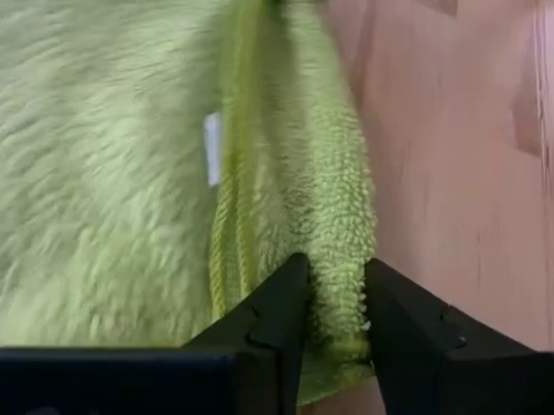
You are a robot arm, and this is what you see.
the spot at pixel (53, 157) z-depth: 10.8 cm
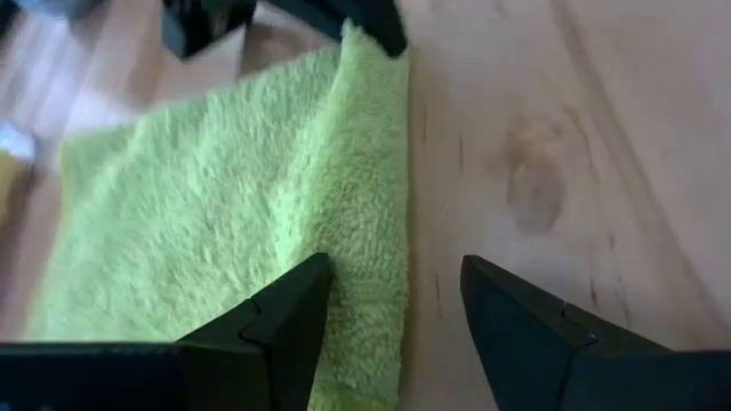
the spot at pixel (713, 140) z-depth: 9.9 cm
